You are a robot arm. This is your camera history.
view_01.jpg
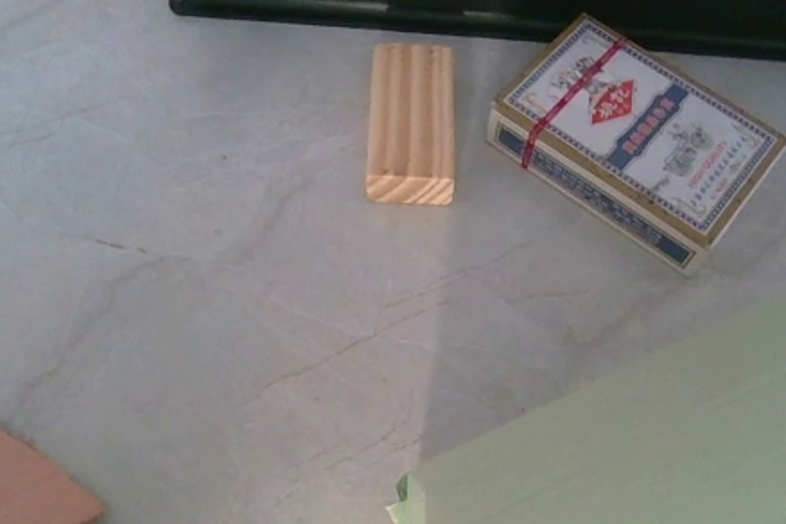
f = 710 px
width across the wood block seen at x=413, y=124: 29 millimeters
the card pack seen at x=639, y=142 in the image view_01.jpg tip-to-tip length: 87 millimeters
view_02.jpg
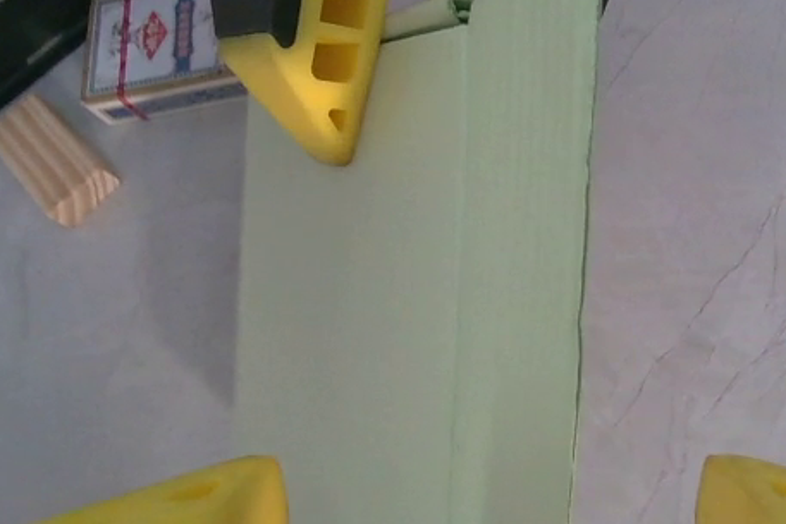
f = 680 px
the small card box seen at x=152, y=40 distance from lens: 296 millimeters
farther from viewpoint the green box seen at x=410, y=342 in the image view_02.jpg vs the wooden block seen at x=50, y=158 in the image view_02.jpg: the wooden block
